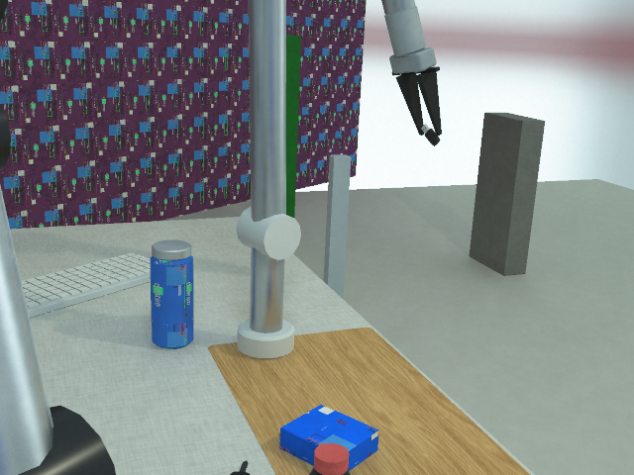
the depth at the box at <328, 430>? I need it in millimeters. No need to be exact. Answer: Somewhere near 819 mm.
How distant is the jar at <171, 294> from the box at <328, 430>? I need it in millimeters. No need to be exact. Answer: roughly 337 mm
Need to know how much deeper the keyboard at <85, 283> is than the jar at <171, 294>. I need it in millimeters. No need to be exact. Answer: My estimate is 226 mm.
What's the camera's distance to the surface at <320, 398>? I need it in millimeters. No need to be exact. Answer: Approximately 945 mm.
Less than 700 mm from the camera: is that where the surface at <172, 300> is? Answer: No.
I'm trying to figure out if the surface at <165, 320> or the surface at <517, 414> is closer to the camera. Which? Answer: The closer one is the surface at <165, 320>.
